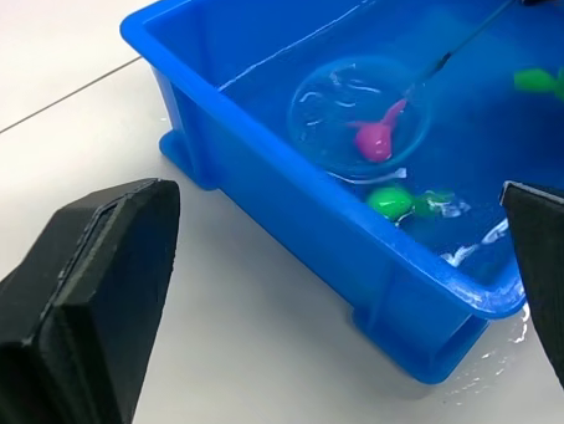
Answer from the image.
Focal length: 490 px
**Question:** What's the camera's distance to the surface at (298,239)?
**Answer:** About 0.223 metres

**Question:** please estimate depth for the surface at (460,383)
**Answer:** About 0.205 metres

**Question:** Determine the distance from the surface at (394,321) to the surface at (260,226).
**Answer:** About 0.088 metres

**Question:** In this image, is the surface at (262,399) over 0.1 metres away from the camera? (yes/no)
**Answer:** Yes

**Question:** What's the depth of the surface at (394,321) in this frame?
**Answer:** About 0.198 metres

